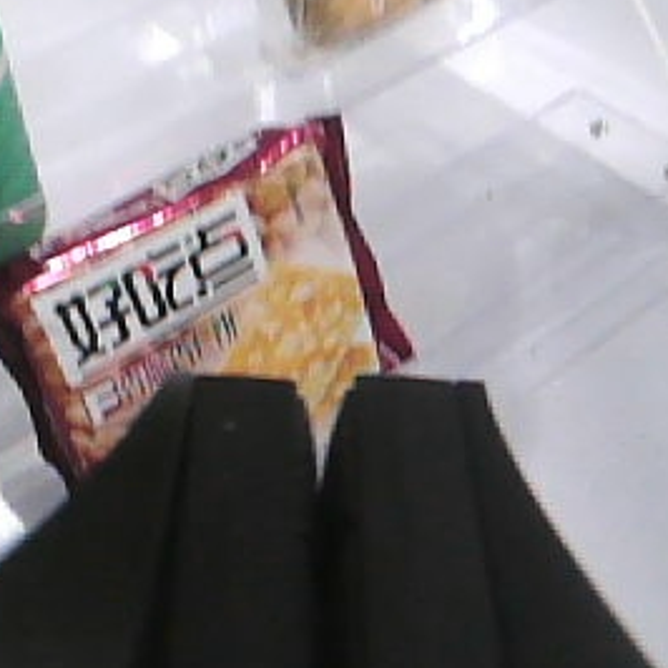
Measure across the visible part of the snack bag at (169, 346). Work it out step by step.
Real size ≈ 13.0 cm
Endpoints: (34, 420), (363, 242)
Size in pixels = √((363 − 34)² + (420 − 242)²) = 374 px
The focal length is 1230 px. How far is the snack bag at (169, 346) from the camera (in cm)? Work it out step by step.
Distance from the camera = focal length × real size ÷ size in pixels = 1230 × 13.0 ÷ 374 = 42.8 cm
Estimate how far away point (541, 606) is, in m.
0.083
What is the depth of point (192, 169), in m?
0.423
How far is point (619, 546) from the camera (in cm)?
44.3
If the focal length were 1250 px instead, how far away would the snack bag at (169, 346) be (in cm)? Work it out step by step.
Distance from the camera = focal length × real size ÷ size in pixels = 1250 × 13.0 ÷ 374 = 43.4 cm
